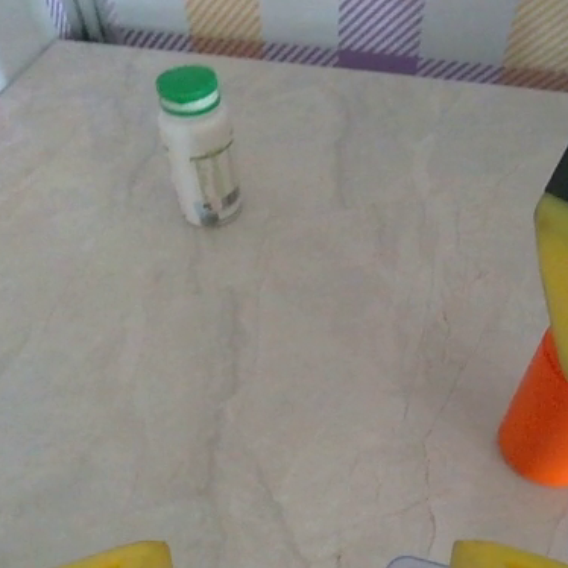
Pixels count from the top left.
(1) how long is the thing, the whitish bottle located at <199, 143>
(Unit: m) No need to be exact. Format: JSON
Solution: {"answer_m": 0.11}
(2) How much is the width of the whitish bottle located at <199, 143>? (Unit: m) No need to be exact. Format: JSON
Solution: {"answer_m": 0.05}
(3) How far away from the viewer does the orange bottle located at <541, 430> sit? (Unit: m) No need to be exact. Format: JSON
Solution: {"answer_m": 0.29}
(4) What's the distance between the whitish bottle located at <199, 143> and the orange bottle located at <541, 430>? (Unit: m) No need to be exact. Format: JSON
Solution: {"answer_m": 0.28}
